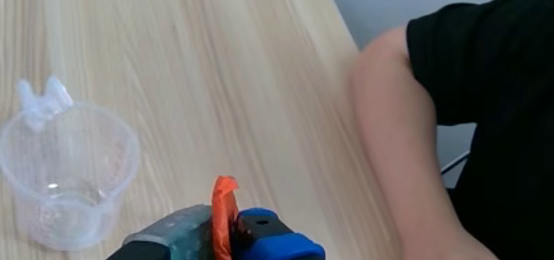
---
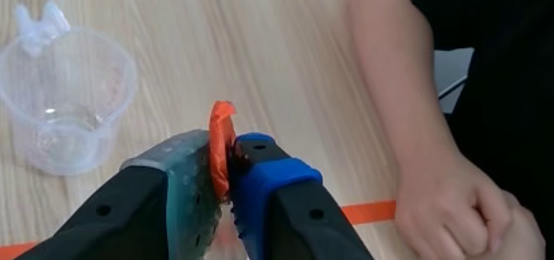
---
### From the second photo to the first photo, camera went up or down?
Up.

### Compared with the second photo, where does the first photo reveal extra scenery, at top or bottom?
Top.

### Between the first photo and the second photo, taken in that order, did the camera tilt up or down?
Down.

